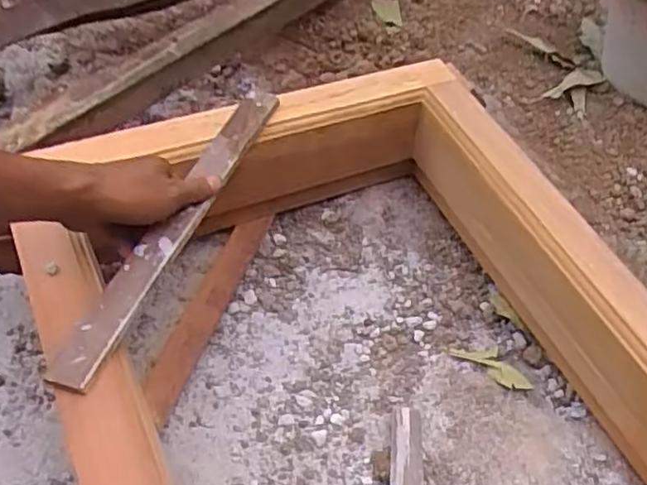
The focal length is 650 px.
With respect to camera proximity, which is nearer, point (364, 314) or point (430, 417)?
point (430, 417)

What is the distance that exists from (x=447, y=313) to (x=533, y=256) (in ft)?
0.498

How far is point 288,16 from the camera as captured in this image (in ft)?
3.451

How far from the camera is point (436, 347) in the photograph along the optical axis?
0.713m

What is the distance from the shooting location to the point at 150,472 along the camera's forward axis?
0.472 m

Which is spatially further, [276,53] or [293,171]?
[276,53]

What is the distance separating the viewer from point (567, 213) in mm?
623

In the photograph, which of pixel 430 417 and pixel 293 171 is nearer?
pixel 430 417

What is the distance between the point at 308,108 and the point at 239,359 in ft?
0.919

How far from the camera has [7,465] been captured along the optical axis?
0.654 meters

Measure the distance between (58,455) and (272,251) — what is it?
31.1 centimetres

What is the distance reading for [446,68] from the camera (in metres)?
0.783

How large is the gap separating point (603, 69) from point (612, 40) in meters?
0.045

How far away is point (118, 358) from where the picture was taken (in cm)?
53.1

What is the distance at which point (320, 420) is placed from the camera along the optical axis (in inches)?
26.27

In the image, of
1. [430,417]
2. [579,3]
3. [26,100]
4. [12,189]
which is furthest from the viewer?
[579,3]

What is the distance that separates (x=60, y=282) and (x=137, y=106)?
390 millimetres

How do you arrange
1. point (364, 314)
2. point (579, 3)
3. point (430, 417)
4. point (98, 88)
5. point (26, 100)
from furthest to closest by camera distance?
point (579, 3), point (26, 100), point (98, 88), point (364, 314), point (430, 417)

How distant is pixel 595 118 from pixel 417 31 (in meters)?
0.348

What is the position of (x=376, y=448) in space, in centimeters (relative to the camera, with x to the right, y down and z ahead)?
(5.5, 20.9, 63.5)

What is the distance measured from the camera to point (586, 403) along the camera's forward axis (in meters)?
0.660

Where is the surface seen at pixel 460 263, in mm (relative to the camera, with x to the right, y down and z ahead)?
(172, 27, 796)

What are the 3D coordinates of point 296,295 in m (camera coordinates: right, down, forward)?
(-0.029, 0.064, 0.757)
